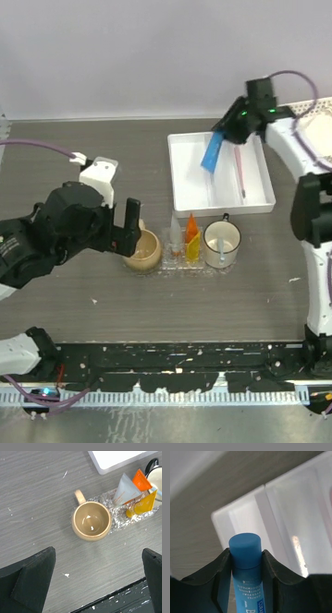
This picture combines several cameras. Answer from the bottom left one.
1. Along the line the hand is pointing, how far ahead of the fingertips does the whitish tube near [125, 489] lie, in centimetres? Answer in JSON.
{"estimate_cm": 17.4}
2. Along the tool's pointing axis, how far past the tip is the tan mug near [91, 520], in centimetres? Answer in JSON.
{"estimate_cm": 21.5}
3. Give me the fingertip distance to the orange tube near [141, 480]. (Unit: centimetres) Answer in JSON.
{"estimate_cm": 21.9}
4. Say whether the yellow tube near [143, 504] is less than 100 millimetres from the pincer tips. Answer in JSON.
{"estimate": false}
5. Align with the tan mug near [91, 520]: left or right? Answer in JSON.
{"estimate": "left"}
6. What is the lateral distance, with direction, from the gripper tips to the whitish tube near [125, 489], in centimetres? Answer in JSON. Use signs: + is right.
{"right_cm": 5.2}
